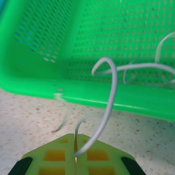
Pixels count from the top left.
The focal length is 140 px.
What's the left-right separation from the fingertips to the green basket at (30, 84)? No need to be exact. 4 cm left
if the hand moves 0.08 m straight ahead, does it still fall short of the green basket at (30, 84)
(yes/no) No
